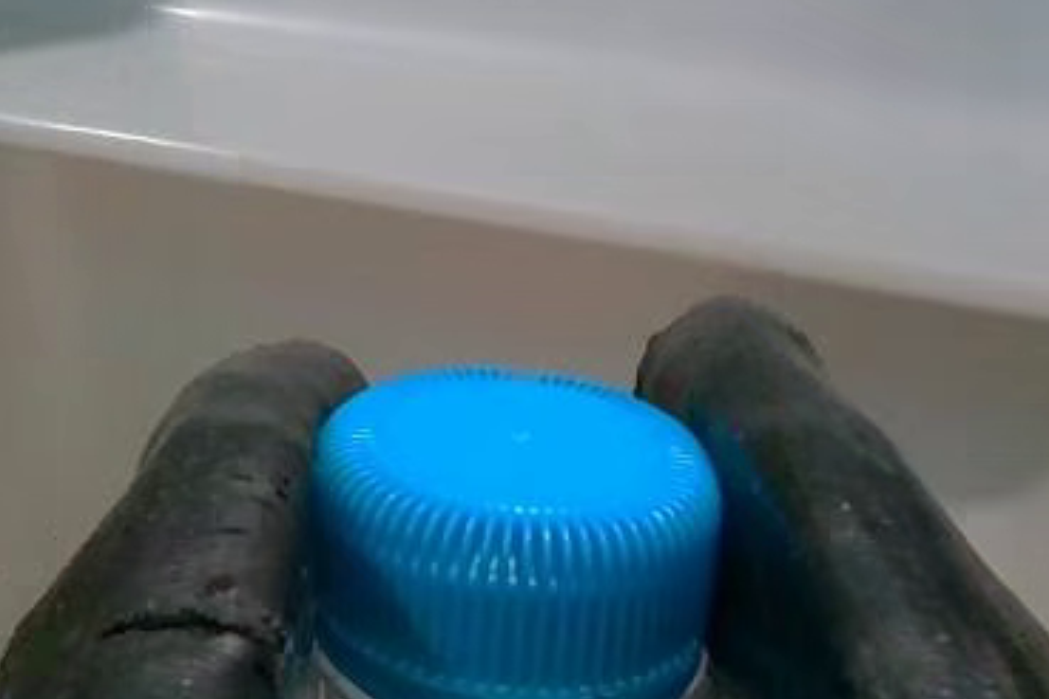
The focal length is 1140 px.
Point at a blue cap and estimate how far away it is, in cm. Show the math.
Pixel: (518, 524)
Edge pixels: (319, 555), (714, 555)
Apparent size = 714 − 319 = 395 px
True size ≈ 2.6 cm
Distance from the camera = focal length × true size ÷ apparent size = 1140 × 2.6 ÷ 395 = 7.5 cm
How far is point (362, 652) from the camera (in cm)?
7.5
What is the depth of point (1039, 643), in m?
0.06
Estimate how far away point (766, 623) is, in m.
0.07
